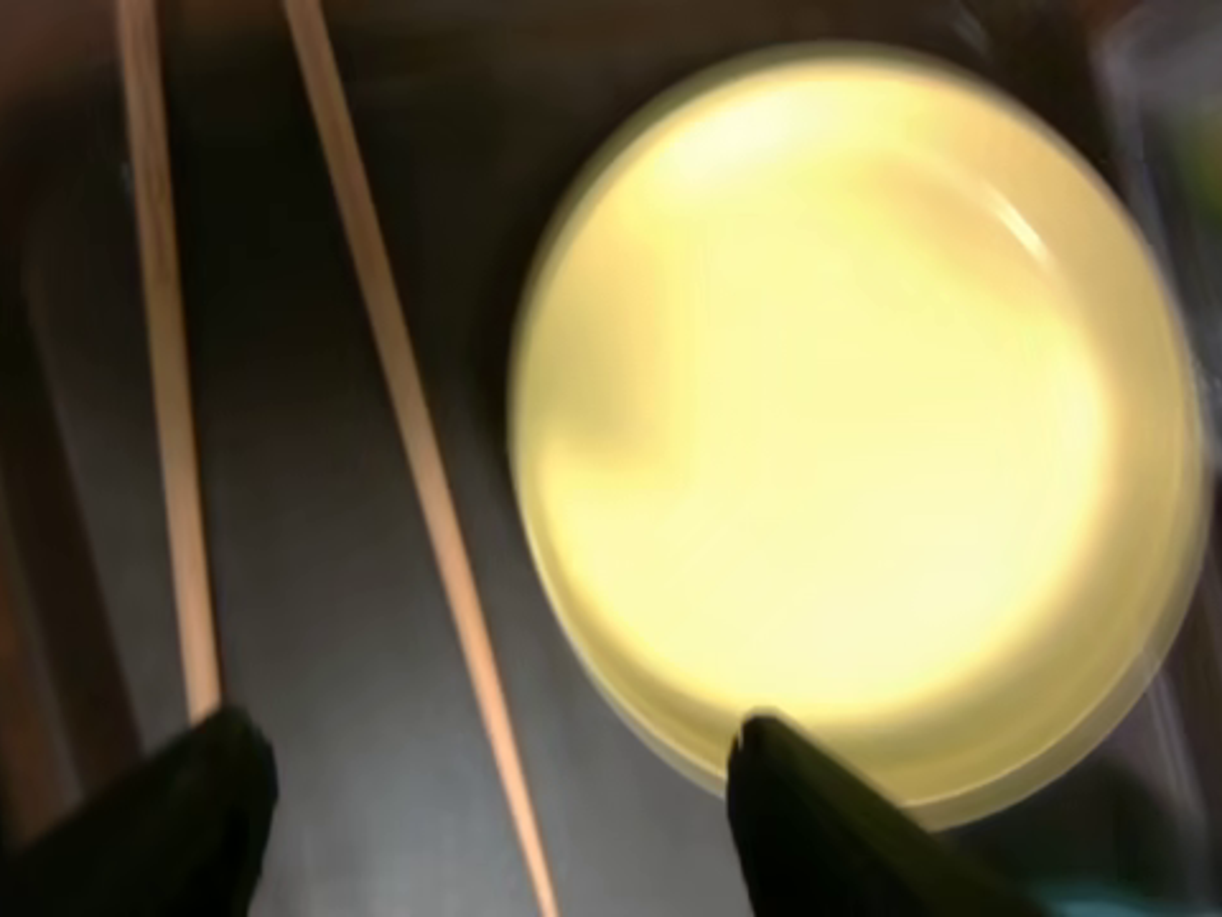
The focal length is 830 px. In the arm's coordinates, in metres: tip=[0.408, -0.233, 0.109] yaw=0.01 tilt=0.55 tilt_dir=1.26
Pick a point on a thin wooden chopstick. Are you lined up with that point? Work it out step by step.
Thin wooden chopstick: pixel (319, 67)
Spot straight below the gripper: (411, 624)
Offset right in the image ≈ -0.025 m
Offset up in the image ≈ 0.134 m
Image right, in the arm's axes = (cos(yaw), sin(yaw)) = (cos(0.01), sin(0.01)) = (1.000, 0.010)
Image up, in the arm's axes = (-sin(yaw), cos(yaw)) = (-0.010, 1.000)
Move = offset right * image right + offset up * image up = -0.025 * (1.000, 0.010) + 0.134 * (-0.010, 1.000) = (-0.026, 0.134) m
Goal = tip + move = (0.408, -0.233) + (-0.026, 0.134) = (0.382, -0.099) m
Length of the move = sqrt((-0.026)^2 + 0.134^2) = 0.136 m
Lined up (within 0.02 m)? 0.136 >= 0.02, so no
